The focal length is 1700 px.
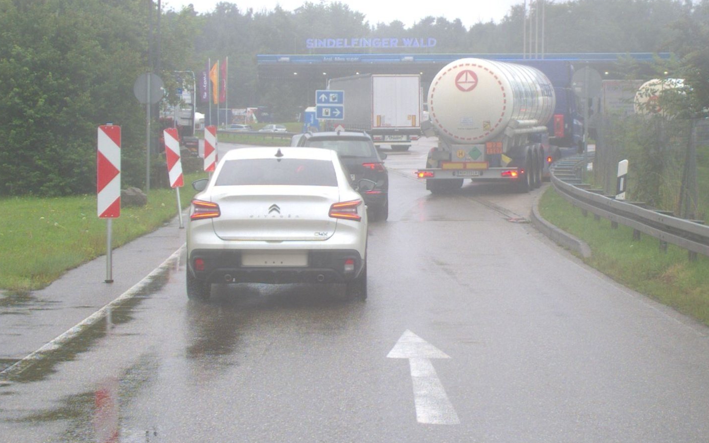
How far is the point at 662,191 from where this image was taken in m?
24.3

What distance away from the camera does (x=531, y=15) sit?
40.1 meters

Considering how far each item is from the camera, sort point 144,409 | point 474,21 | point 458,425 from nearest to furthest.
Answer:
point 458,425, point 144,409, point 474,21

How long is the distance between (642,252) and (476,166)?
1821cm

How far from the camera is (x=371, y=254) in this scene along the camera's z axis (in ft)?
51.9

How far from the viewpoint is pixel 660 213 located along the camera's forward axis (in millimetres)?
23294

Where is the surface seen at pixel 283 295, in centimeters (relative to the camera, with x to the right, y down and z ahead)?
(-65, 67, 1561)

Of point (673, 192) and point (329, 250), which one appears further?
point (673, 192)

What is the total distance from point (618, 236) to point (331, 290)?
30.1 feet

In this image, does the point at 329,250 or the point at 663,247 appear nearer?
the point at 329,250

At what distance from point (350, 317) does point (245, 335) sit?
11.0 feet

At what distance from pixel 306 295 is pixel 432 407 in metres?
5.42

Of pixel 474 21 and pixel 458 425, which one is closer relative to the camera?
pixel 458 425

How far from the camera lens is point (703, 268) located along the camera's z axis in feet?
62.6

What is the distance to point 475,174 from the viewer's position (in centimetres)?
4047

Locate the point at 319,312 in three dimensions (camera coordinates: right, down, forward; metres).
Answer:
(-0.32, 0.83, 15.65)

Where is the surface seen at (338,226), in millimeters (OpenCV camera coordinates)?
(-151, 51, 15640)

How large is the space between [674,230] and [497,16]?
18.1 metres

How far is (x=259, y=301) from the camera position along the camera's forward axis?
15.6 metres

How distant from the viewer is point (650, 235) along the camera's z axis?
23572 millimetres

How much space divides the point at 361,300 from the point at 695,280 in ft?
15.5

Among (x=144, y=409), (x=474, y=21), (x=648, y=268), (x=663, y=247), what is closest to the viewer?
(x=144, y=409)

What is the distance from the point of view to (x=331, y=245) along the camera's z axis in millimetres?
15611
